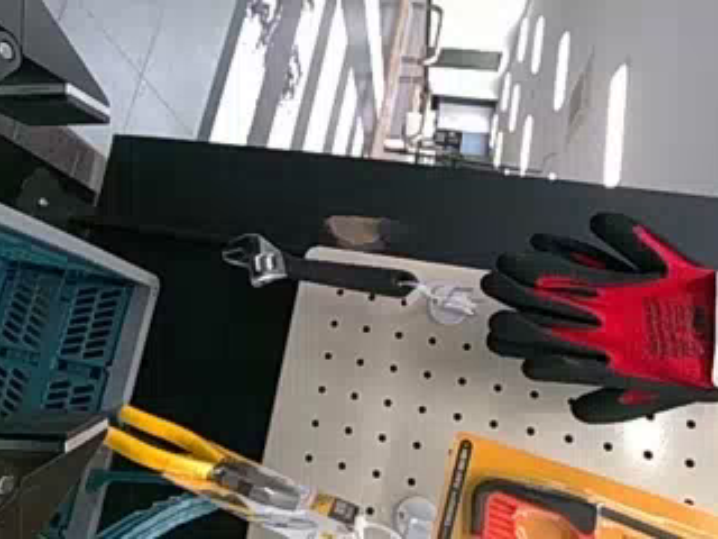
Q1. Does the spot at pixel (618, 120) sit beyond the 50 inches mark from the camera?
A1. yes

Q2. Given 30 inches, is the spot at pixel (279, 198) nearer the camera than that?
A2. yes

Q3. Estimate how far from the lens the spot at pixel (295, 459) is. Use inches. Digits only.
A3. 16.1

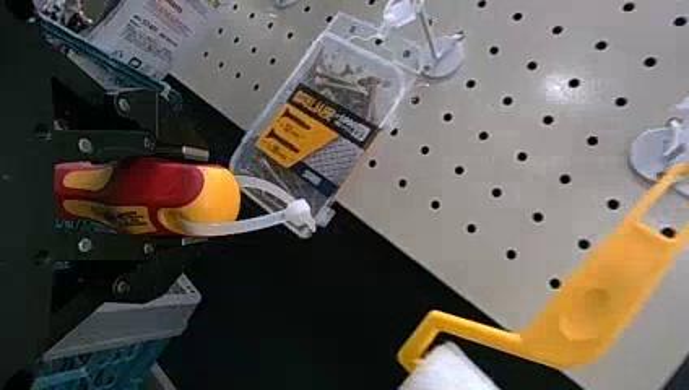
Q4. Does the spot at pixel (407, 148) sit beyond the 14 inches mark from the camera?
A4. no

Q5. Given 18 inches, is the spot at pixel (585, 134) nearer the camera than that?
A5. yes

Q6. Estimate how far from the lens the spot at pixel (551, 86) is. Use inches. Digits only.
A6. 9.2

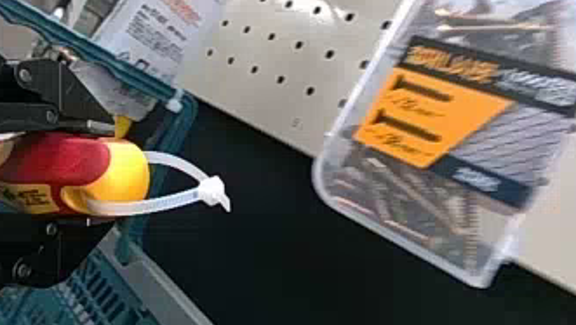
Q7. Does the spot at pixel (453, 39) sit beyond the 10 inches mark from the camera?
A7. no

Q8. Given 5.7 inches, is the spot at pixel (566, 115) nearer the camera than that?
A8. yes

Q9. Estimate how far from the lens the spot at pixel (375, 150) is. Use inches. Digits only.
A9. 5.1

